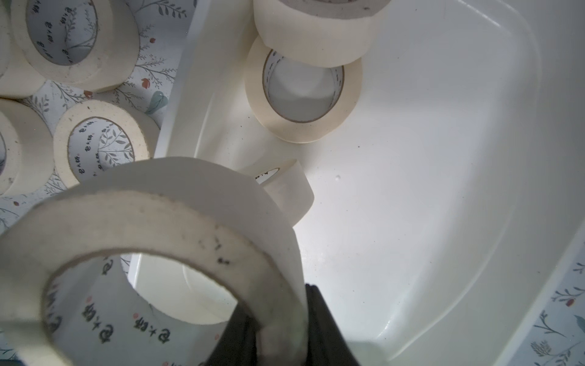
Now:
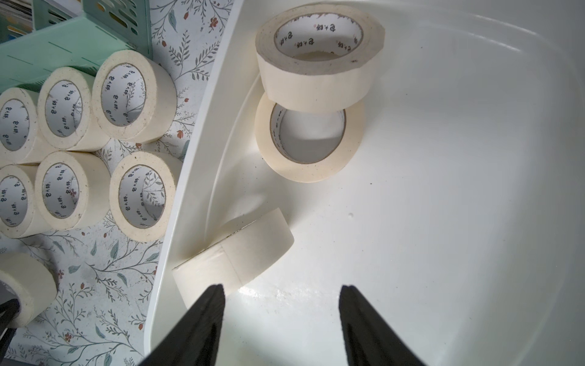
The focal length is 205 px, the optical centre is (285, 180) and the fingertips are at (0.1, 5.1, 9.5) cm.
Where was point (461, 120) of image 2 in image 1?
[443, 87]
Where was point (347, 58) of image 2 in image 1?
[358, 4]
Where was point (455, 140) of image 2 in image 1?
[437, 105]
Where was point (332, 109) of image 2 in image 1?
[335, 63]
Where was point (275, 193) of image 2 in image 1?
[263, 154]
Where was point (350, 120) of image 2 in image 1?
[347, 78]
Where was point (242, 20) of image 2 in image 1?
out of view
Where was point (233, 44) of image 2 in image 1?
out of view
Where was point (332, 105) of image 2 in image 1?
[338, 58]
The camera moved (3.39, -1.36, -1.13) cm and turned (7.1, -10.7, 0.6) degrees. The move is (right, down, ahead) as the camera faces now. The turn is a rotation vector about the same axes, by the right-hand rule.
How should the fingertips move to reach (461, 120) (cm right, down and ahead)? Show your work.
Match in image 1: (443, 87)
Lens distortion: small
Corrected for the turn = (443, 87) rotated by (-7.1, 10.7, -0.6) degrees = (503, 100)
Parallax in x = 503 - 461 = 42 px
Pixels from centre = 503 - 285 = 218 px
Depth = (focal length * move right - pixels from centre * move ahead) / parallax = (205 * 3.39 - 218 * (-1.13)) / 42 = (694.95 - (-246.34)) / 42 = 941.29 / 42 = 22.4 cm
Right of the camera ≈ 19.3 cm
Down from the camera ≈ -6.1 cm
Offset = (right, down, depth) - fingertips = (19.3, -6.1, 22.4) - (0.1, 5.1, 9.5) = (19.2, -11.2, 12.9) cm
Between the fingers? no
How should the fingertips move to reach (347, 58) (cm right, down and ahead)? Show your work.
Match in image 1: (358, 4)
Lens distortion: small
Corrected for the turn = (358, 4) rotated by (-7.1, 10.7, -0.6) degrees = (393, 31)
Parallax in x = 393 - 347 = 46 px
Pixels from centre = 393 - 285 = 108 px
Depth = (focal length * move right - pixels from centre * move ahead) / parallax = (205 * 3.39 - 108 * (-1.13)) / 46 = (694.95 - (-122.04)) / 46 = 816.99 / 46 = 17.8 cm
Right of the camera ≈ 5.4 cm
Down from the camera ≈ -9.9 cm
Offset = (right, down, depth) - fingertips = (5.4, -9.9, 17.8) - (0.1, 5.1, 9.5) = (5.3, -15.0, 8.3) cm
Between the fingers? no
